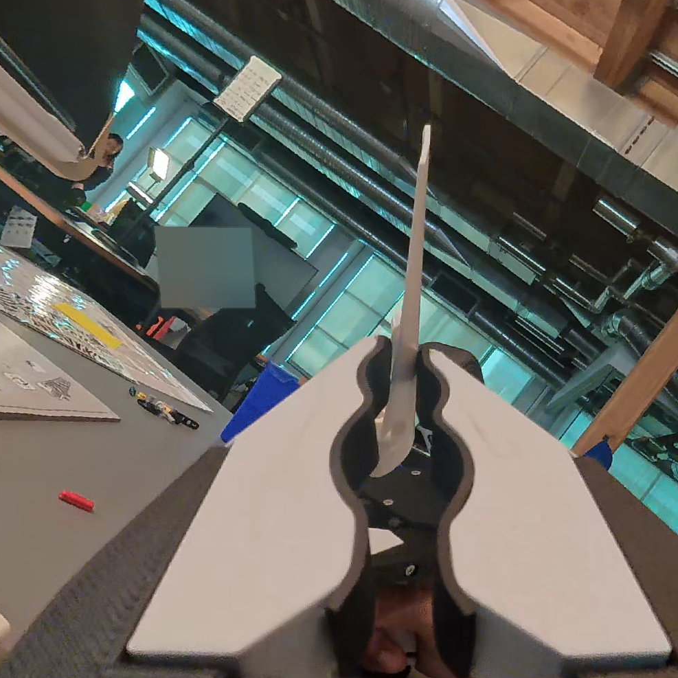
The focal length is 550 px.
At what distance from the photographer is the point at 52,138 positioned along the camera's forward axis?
0.45 m

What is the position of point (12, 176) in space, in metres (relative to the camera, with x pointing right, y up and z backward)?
(-1.262, 0.613, -2.500)

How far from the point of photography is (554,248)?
483.4 cm

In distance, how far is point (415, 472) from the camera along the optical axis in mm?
326

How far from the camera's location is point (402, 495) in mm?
302

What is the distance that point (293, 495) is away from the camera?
0.09 metres

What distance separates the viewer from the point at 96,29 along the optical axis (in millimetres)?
485

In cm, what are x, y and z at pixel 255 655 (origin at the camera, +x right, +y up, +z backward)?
(-0.9, -3.7, -6.2)

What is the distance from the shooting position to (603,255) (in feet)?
14.49

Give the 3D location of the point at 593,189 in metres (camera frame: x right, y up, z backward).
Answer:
(1.884, 1.059, -3.941)

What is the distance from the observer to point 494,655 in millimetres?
64

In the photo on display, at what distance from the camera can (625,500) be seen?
0.08 meters
